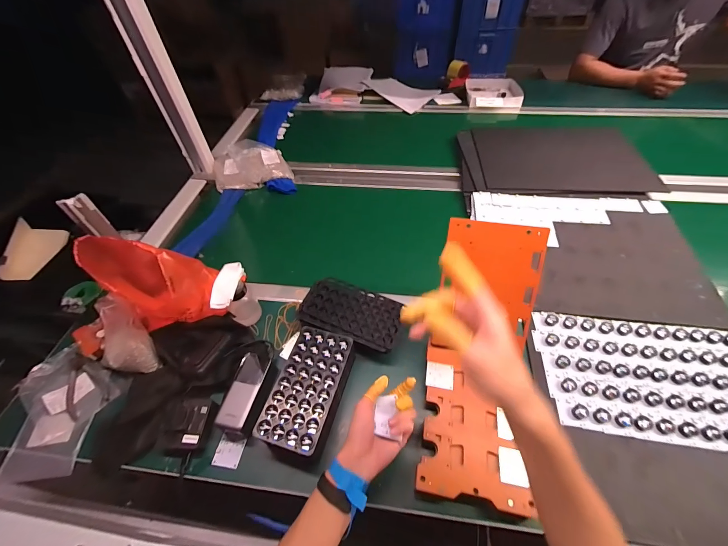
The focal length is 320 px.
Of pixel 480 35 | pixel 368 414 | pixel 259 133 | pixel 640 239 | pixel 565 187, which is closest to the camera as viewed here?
pixel 368 414

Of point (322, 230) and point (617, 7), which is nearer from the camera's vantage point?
point (322, 230)

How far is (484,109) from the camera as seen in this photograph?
4.049 feet

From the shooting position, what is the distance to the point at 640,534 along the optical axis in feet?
1.48

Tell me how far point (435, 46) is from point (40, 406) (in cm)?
259.2

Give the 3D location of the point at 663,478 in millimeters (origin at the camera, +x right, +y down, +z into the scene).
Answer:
(459, 316, 483)

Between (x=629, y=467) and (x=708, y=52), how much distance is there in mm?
1659

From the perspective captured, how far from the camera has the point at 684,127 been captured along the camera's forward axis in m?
1.45

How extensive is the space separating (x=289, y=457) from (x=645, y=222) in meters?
0.96

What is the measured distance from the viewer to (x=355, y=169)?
3.446 feet

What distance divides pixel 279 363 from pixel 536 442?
45.5 cm

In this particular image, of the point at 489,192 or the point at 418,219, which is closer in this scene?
the point at 489,192

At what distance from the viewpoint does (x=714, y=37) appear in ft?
3.95

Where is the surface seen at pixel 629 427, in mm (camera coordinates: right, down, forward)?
(432, 252, 514)

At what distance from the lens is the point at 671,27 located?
124.3 cm

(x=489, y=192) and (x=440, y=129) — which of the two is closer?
(x=489, y=192)

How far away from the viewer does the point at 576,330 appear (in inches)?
24.58

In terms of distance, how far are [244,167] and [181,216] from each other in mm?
237

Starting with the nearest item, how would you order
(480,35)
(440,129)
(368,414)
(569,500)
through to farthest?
(569,500) → (368,414) → (440,129) → (480,35)

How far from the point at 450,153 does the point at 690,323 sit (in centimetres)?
98.4

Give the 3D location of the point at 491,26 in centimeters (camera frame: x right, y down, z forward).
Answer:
(80.2, -155.4, 199.0)

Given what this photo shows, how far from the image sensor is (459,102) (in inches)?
50.46

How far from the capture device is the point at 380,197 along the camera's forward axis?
102.7cm
